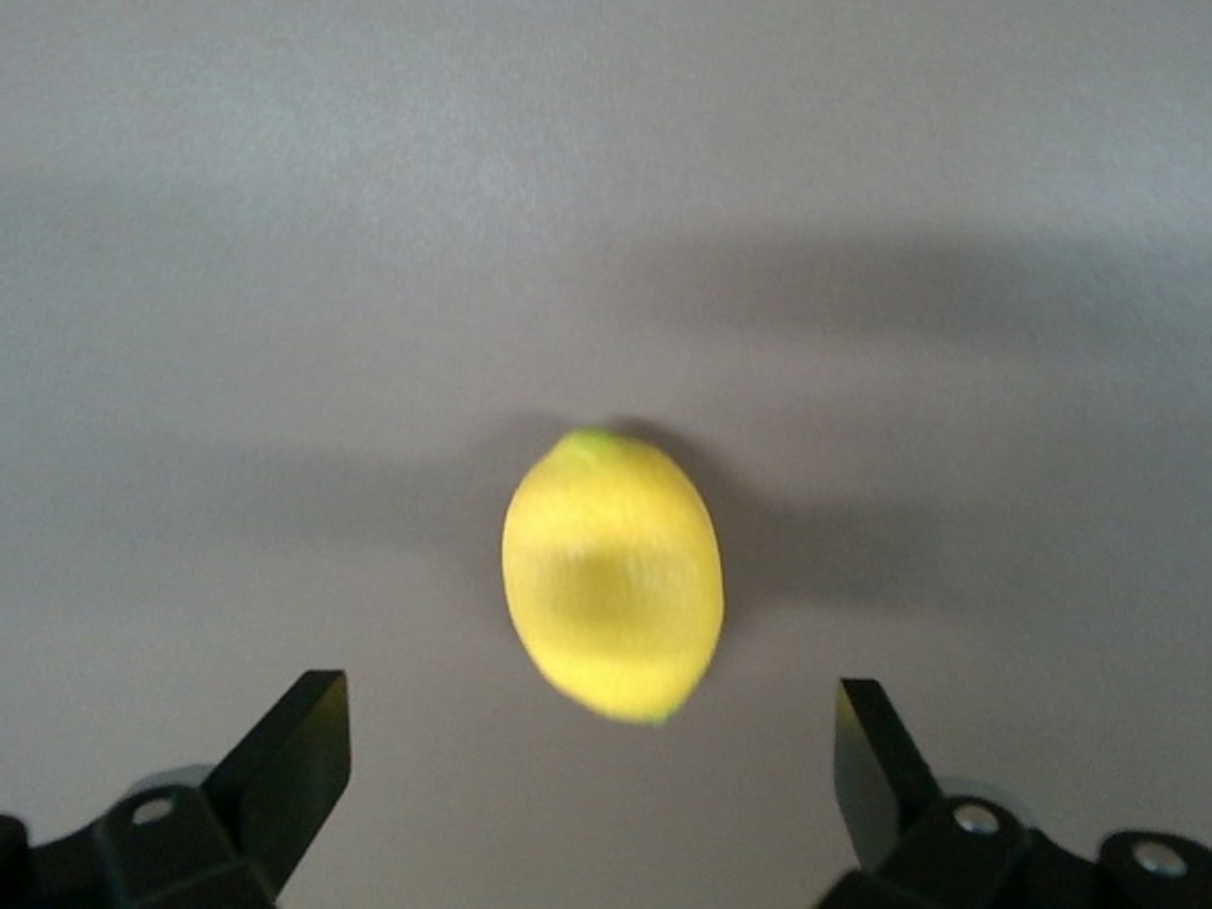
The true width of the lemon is 61 mm.
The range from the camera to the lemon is 225 mm.
